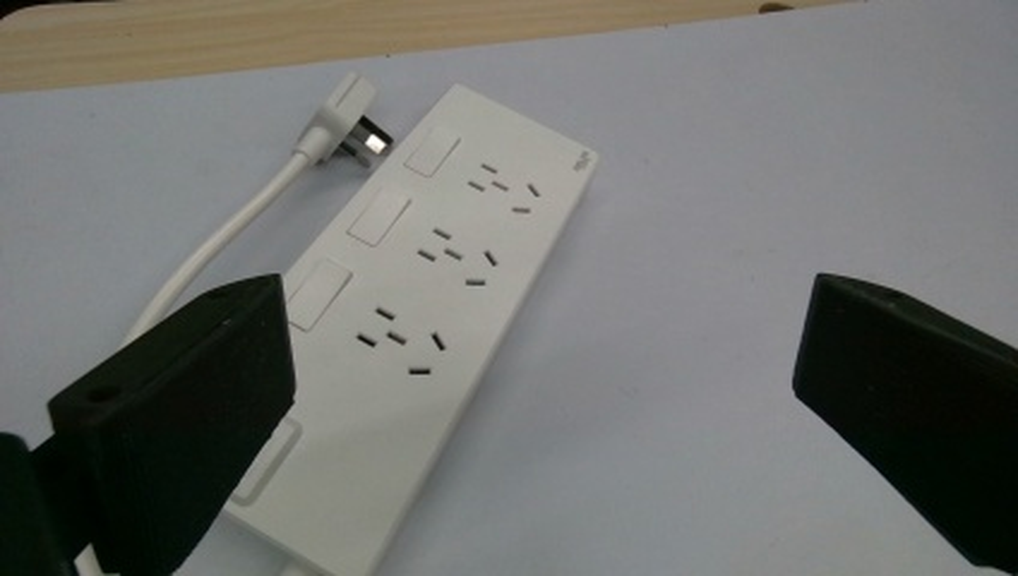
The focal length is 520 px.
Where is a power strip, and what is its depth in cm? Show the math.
Position in the image: (411, 279)
Edge pixels: (268, 535), (503, 108)
Span in pixels = √((503 - 268)² + (535 - 108)²) = 487 px
Physical span ≈ 20.6 cm
Depth = focal length · physical span / span in pixels = 520 · 20.6 / 487 = 22.0 cm
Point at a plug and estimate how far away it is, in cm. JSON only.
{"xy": [342, 128], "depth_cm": 23.4}
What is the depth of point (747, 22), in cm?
38.2
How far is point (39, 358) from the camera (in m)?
0.19
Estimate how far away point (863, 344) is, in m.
0.08
